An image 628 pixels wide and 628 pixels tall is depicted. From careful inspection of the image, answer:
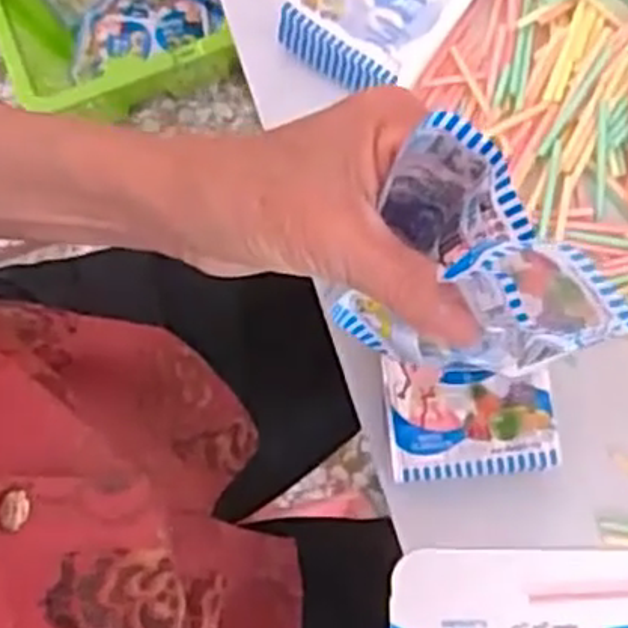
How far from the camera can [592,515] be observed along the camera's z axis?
16.22 inches

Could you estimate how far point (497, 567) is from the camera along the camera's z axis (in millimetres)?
412

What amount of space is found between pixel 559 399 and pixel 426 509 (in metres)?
0.08

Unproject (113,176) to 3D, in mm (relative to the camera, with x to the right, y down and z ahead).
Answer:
(-67, -46, 325)

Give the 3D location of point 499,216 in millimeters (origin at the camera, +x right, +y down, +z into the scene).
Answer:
(56, -30, 288)

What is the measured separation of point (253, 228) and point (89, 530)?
0.425 ft

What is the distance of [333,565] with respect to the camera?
62.0cm

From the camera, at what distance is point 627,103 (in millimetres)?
424

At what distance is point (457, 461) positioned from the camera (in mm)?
395

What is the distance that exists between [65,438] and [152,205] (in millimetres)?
100

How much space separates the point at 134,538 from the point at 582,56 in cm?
28.6

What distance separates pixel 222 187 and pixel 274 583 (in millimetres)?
304

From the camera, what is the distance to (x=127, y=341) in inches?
20.47

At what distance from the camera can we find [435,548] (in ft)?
1.36

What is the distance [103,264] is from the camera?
0.61 metres

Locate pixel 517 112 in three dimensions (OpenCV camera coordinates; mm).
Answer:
(94, -93, 434)

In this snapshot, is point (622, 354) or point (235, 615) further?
point (235, 615)

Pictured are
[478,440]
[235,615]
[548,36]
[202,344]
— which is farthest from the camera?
[202,344]

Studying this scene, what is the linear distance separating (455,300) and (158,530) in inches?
5.85

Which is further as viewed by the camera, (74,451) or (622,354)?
(622,354)

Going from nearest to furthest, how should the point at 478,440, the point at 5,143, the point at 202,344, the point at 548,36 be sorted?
the point at 5,143, the point at 478,440, the point at 548,36, the point at 202,344

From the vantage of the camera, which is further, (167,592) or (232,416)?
(232,416)

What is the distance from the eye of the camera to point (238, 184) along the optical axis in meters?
0.31
